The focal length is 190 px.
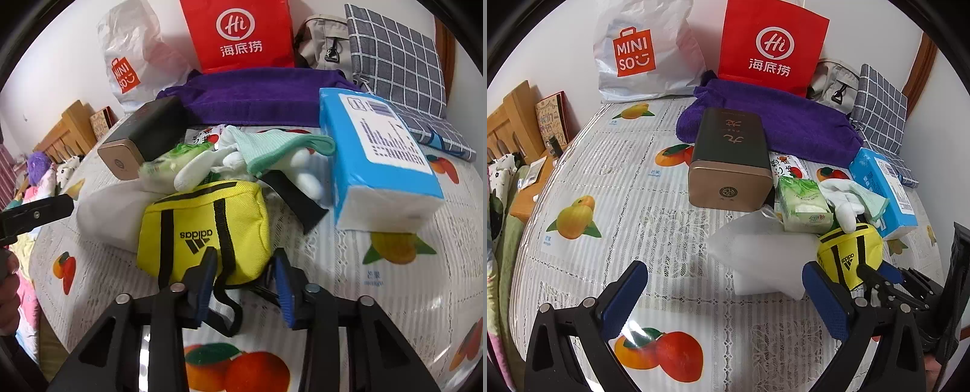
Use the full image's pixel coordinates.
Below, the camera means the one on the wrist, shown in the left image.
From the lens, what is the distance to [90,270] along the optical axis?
0.477 ft

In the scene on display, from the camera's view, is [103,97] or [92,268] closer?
[92,268]

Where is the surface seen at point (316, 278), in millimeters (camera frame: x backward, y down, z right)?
(-116, 51, 50)

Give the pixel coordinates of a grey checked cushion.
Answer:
(395, 57)

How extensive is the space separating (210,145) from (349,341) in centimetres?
20.1

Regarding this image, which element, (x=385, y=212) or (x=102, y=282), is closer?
(x=385, y=212)

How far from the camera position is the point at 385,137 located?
109 millimetres

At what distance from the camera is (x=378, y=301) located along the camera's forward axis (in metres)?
0.09

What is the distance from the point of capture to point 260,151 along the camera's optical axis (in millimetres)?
118

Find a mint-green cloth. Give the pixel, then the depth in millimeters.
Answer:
[271, 147], 117 millimeters

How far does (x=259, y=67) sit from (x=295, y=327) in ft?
1.47

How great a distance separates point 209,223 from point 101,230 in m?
0.11

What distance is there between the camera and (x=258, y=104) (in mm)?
216

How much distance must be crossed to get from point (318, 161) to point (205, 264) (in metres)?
0.15

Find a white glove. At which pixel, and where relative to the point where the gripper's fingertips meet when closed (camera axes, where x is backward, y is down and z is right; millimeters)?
[193,171], offset (-3, -61, -40)

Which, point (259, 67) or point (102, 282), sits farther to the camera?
point (259, 67)

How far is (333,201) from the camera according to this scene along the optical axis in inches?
5.78

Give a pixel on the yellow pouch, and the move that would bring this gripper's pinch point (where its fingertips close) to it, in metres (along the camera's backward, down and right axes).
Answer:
(205, 229), offset (0.008, -0.020, -0.028)

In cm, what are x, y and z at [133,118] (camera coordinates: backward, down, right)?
(-20.6, -12.2, -15.7)

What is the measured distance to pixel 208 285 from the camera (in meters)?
0.09

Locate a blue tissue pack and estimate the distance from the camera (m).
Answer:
(374,151), 0.102 m

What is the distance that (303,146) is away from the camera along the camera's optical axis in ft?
0.38
